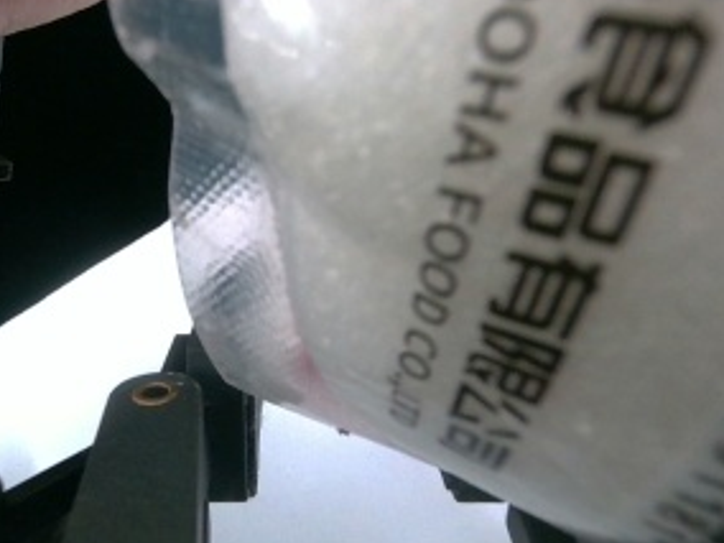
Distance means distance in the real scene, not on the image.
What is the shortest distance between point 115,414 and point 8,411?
0.909 feet

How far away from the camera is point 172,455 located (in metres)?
0.075

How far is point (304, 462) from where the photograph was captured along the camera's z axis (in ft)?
0.779

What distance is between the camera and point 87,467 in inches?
2.75

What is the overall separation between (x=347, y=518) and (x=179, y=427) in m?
0.157

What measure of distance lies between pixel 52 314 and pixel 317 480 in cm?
22.6

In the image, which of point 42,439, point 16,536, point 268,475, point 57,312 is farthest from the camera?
point 57,312

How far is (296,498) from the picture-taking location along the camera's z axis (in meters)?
0.227

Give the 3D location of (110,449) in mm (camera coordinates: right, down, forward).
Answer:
(-36, 25, 74)

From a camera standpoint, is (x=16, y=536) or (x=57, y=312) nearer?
(x=16, y=536)

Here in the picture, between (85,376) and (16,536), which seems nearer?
(16,536)

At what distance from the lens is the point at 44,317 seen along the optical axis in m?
0.344

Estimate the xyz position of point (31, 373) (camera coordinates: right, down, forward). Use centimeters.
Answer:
(-20.0, 6.2, 31.2)

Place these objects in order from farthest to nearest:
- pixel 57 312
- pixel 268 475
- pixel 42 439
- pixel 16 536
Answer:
1. pixel 57 312
2. pixel 42 439
3. pixel 268 475
4. pixel 16 536

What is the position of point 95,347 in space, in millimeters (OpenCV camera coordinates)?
(-160, 46, 314)

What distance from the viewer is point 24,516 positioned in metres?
0.071

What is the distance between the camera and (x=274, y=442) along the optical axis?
0.812ft

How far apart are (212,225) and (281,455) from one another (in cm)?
18.7

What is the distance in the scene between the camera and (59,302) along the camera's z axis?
35.2cm

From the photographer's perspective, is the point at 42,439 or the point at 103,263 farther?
the point at 103,263

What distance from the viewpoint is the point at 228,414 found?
0.095 m

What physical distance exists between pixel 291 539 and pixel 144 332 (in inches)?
6.21

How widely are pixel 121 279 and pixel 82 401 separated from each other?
0.309ft
